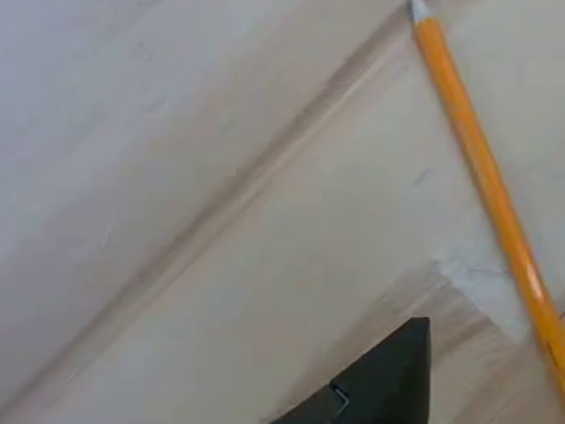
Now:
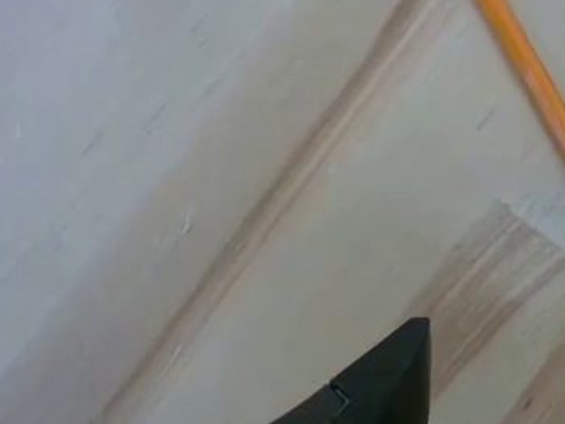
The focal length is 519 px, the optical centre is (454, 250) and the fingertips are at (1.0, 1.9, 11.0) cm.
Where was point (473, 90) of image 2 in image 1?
[413, 146]
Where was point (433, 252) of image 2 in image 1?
[358, 298]
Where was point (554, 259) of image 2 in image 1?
[474, 319]
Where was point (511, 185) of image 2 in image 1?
[440, 244]
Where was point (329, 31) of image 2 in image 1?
[280, 68]
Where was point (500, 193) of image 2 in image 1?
[429, 250]
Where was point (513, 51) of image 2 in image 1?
[456, 116]
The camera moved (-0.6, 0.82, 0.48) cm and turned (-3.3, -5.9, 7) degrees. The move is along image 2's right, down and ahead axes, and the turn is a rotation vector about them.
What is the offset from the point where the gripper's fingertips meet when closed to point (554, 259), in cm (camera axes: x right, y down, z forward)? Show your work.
Same point in image 1: (474, 319)
Lens distortion: small
Without the rotation = (474, 319) rotated by (3.3, 5.9, -7) degrees = (534, 283)
Parallax in y = 283 - 259 = 24 px
Pixels from centre = 283 - 250 = 33 px
Depth = (focal length * move down - pixels from centre * move ahead) / parallax = (519 * 0.82 - 33 * 0.48) / 24 = (425.58 - 15.84) / 24 = 409.74 / 24 = 17.1 cm
Right of the camera = (x - centre x) * depth / focal length = (554 - 454) * 17.1 / 519 = 3.3 cm
Down from the camera = (y - centre y) * depth / focal length = (259 - 250) * 17.1 / 519 = 0.3 cm
Offset = (right, down, depth) - fingertips = (3.3, 0.3, 17.1) - (1.0, 1.9, 11.0) = (2.3, -1.6, 6.1) cm
Between the fingers? no
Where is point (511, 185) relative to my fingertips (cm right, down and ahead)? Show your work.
Same point in image 1: (440, 244)
Lens distortion: small
Without the rotation = (440, 244) rotated by (3.3, 5.9, -7) degrees = (491, 213)
Parallax in y = 213 - 185 = 28 px
Pixels from centre = 213 - 250 = -37 px
Depth = (focal length * move down - pixels from centre * move ahead) / parallax = (519 * 0.82 - (-37) * 0.48) / 28 = (425.58 - (-17.76)) / 28 = 443.34 / 28 = 15.8 cm
Right of the camera = (x - centre x) * depth / focal length = (511 - 454) * 15.8 / 519 = 1.7 cm
Down from the camera = (y - centre y) * depth / focal length = (185 - 250) * 15.8 / 519 = -2.0 cm
Offset = (right, down, depth) - fingertips = (1.7, -2.0, 15.8) - (1.0, 1.9, 11.0) = (0.7, -3.9, 4.8) cm
Between the fingers? no
